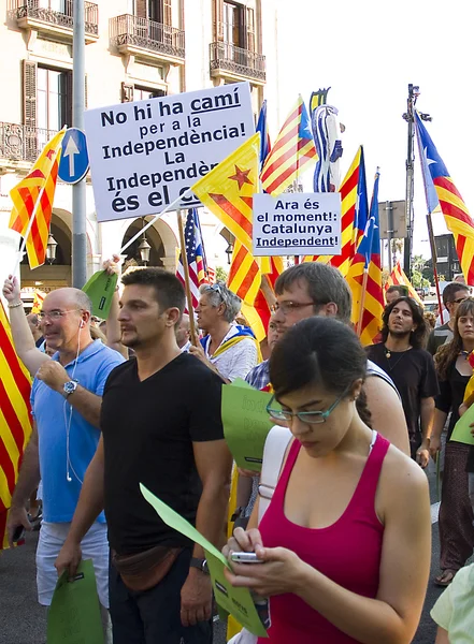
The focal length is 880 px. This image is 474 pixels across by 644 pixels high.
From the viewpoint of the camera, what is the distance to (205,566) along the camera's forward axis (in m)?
2.98

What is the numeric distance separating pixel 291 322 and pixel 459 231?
225 inches

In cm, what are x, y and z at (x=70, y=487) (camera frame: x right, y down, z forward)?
(-74, 74, 391)

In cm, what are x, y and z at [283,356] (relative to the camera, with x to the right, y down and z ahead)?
(10, 8, 197)

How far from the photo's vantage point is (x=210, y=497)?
3.07 meters

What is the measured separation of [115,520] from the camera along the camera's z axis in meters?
3.18

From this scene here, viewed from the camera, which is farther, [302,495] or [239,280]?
[239,280]

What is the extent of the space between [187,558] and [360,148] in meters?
6.66

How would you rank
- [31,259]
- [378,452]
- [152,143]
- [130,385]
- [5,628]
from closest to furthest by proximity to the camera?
[378,452]
[130,385]
[5,628]
[152,143]
[31,259]

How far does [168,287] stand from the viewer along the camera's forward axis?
3520mm

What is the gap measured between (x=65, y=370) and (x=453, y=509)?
2.87 meters

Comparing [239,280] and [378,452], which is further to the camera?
[239,280]

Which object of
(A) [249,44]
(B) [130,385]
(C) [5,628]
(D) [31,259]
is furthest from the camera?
(A) [249,44]

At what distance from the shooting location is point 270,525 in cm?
207

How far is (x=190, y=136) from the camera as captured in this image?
5941 mm

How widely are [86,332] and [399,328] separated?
284cm

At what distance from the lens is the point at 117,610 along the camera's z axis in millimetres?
3221

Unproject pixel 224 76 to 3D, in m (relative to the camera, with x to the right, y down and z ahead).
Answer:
(-0.41, -7.83, 27.95)

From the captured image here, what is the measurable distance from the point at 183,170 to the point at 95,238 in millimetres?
18882

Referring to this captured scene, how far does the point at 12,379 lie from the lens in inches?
214

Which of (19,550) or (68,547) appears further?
(19,550)

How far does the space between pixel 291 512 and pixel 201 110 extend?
172 inches

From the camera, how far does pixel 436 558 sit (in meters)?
6.01
